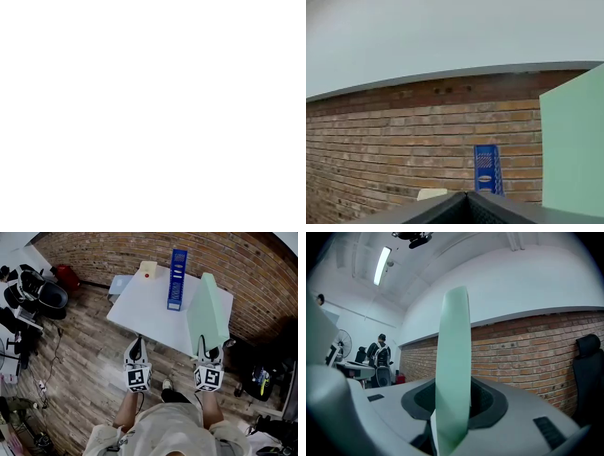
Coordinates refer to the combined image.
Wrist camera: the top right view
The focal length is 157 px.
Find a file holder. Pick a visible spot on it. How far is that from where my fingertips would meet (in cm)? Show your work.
Where the fingertips would meet: pixel (478, 188), depth ≈ 11.0 cm
File holder: pixel (488, 168), depth ≈ 59.6 cm
Ahead = object depth - fingertip depth = 59.6 - 11.0 = 48.6 cm
Right of the fingertips ≈ 7.2 cm
Down from the fingertips ≈ 15.1 cm
Straight-line distance = √(ahead² + right² + down²) = √(48.6² + 7.2² + 15.1²) = 51.4 cm
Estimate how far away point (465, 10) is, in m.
0.78
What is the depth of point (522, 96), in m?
0.79
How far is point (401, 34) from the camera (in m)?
0.84
